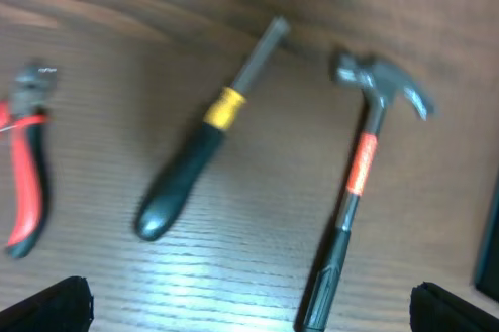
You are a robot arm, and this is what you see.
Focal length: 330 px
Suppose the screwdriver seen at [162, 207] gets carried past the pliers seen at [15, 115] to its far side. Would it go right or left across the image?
left
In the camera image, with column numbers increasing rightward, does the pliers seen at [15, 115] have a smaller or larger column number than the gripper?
smaller
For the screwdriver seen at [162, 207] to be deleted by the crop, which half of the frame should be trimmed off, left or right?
left
